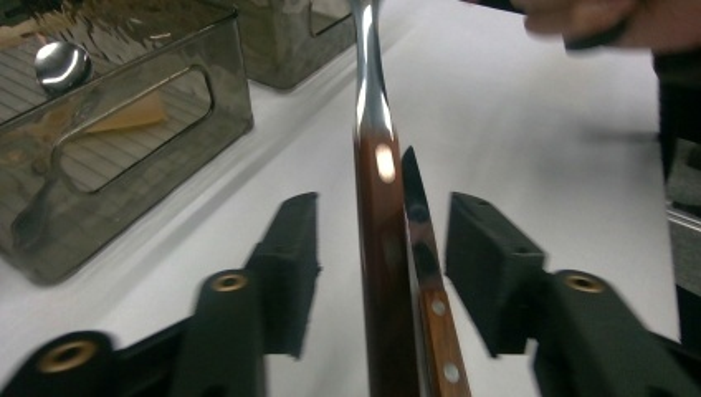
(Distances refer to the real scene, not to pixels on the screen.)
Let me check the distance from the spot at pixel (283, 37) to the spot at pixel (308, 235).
roughly 8.2 inches

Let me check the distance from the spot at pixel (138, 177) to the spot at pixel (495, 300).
roughly 6.9 inches

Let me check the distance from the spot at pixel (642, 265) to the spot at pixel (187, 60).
roughly 10.3 inches

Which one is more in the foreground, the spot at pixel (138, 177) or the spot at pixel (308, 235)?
the spot at pixel (308, 235)

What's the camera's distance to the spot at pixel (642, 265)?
roughly 7.6 inches

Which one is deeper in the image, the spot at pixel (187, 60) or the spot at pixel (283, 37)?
the spot at pixel (283, 37)

